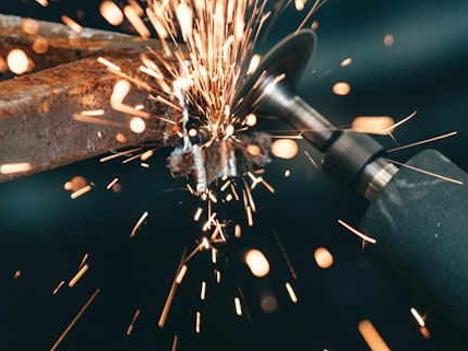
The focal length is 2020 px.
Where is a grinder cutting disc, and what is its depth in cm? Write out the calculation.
Position in the image: (280, 66)
Edges: (237, 104), (314, 34)
Apparent size = sqrt((314 - 237)**2 + (104 - 34)**2) = 104 px
Real size ~ 4.5 cm
Distance = focal length * real size / apparent size = 2020 * 4.5 / 104 = 87.4 cm
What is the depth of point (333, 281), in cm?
123.1
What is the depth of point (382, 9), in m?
1.219
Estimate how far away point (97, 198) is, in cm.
116.3
